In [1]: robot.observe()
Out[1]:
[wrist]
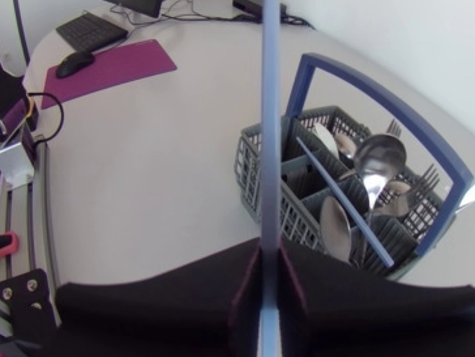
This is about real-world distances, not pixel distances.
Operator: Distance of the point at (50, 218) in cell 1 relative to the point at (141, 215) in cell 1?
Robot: 14.6 centimetres.
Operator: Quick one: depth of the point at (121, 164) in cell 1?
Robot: 45.9 centimetres.
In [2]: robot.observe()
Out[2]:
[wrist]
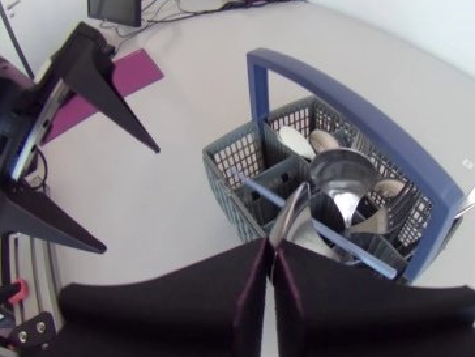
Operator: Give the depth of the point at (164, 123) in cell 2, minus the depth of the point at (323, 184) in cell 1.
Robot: 21.5 centimetres.
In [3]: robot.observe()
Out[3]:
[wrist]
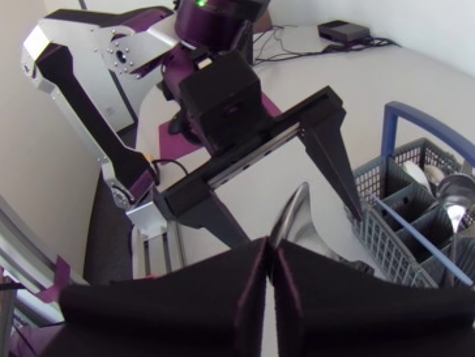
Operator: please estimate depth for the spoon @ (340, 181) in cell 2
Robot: 17.7 centimetres.
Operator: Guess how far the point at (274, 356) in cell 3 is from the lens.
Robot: 33.9 centimetres.
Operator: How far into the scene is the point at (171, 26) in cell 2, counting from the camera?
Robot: 90.2 centimetres.
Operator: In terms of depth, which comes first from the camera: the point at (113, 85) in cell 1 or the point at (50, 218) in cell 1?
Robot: The point at (50, 218) in cell 1.
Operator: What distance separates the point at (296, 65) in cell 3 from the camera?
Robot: 99.8 centimetres.
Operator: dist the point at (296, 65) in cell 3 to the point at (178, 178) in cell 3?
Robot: 61.0 centimetres.
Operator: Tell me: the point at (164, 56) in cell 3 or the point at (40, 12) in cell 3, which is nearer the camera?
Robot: The point at (164, 56) in cell 3.
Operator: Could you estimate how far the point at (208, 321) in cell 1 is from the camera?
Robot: 4.1 centimetres.
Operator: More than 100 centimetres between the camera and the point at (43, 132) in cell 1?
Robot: No.
